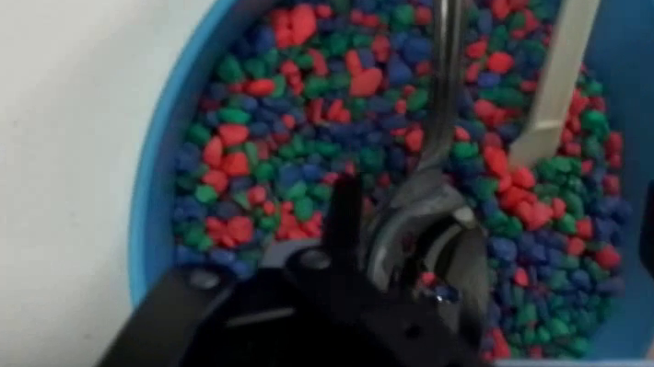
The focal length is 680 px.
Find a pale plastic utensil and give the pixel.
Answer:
[578, 12]

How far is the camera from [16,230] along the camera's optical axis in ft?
0.63

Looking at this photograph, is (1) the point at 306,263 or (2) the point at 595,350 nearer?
(1) the point at 306,263

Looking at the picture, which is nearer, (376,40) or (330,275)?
(330,275)

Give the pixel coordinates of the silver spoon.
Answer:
(450, 4)

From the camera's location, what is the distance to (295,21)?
16.9 cm

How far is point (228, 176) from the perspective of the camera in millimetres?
173

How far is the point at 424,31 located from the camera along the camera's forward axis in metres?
0.19

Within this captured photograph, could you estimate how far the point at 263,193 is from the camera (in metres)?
0.19

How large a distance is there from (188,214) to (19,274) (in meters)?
0.06

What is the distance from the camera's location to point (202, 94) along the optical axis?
0.16 metres

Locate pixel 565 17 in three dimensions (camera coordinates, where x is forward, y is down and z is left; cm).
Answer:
(18.3, -4.7, -6.7)

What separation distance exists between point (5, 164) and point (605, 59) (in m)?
0.18

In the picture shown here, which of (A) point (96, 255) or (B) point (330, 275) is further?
(A) point (96, 255)

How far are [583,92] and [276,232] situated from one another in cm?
10.8

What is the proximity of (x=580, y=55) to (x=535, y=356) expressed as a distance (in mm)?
97

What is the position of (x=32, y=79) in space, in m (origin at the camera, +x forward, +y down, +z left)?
(0.187, -0.028, 0.078)

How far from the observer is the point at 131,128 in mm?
199

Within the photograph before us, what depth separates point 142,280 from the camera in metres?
0.14
